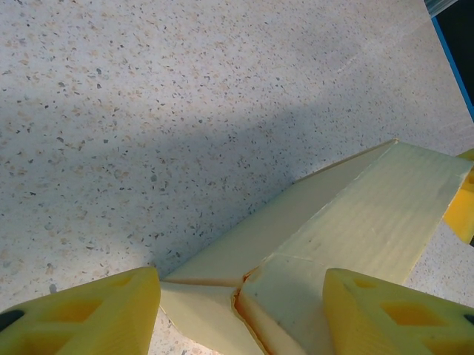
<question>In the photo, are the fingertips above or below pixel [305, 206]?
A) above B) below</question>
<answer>B</answer>
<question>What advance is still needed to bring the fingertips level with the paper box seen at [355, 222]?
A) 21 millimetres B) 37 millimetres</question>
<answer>B</answer>
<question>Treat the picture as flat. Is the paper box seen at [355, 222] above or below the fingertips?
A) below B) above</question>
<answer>B</answer>
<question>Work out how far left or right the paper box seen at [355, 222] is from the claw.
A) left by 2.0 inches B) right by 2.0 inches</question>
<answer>B</answer>
